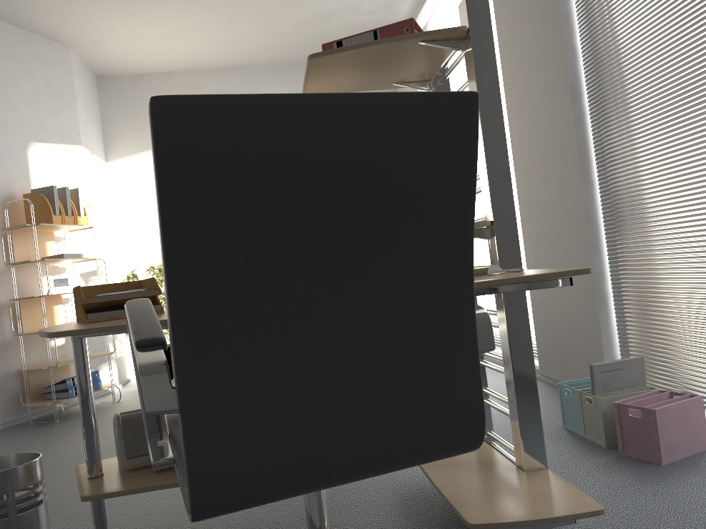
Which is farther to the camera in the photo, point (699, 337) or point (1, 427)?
point (1, 427)

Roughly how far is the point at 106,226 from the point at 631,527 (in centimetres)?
533

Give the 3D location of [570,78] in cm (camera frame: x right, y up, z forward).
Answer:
(105, 90, 306)

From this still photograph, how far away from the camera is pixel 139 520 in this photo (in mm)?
2269

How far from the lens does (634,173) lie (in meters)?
2.73

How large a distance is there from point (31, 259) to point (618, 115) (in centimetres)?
411

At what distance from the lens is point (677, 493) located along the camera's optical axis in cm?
192

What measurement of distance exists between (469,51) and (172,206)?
135 cm

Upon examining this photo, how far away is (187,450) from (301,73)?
19.9 feet

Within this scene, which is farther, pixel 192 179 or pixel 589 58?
pixel 589 58

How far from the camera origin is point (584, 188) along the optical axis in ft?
10.0

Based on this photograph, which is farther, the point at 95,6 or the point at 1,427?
the point at 95,6

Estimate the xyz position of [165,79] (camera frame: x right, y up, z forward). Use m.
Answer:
(-1.87, 1.85, 6.34)

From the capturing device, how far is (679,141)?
7.96ft

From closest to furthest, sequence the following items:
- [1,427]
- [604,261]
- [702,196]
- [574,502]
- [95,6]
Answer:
[574,502] → [702,196] → [604,261] → [1,427] → [95,6]

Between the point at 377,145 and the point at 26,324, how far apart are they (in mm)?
4462

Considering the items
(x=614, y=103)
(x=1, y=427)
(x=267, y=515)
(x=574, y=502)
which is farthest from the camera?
(x=1, y=427)

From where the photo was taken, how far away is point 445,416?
1.03 metres

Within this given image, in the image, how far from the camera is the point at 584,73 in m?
3.03

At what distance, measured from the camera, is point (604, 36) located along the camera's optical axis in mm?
2828

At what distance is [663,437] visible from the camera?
2.17 meters

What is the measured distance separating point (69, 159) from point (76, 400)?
199 centimetres

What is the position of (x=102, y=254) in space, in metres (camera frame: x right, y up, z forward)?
(-2.25, 0.09, 5.71)
